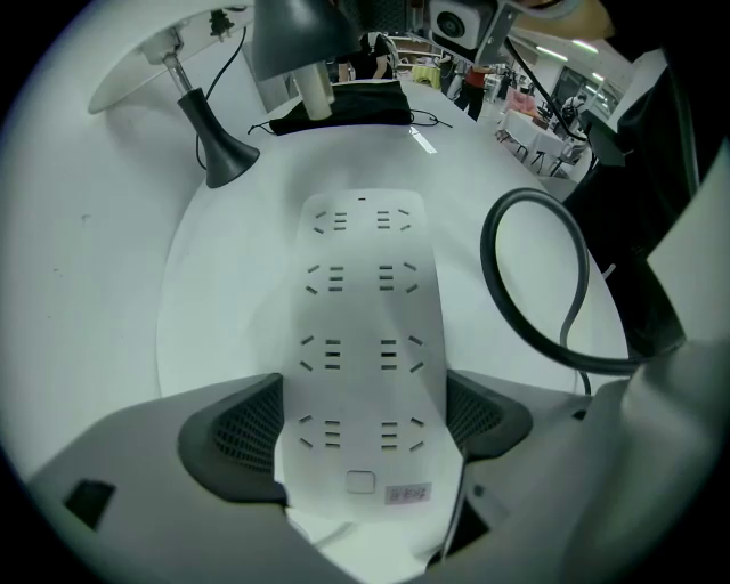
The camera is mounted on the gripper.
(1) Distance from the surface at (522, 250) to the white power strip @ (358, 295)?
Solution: About 171 millimetres, straight-line.
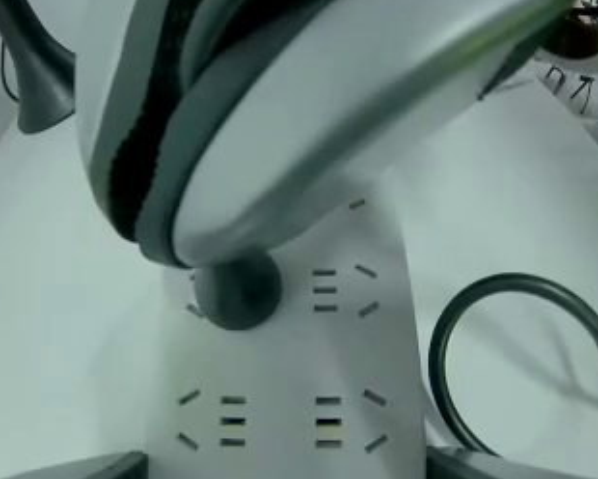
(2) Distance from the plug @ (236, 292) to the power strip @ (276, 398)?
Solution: About 34 millimetres, straight-line.
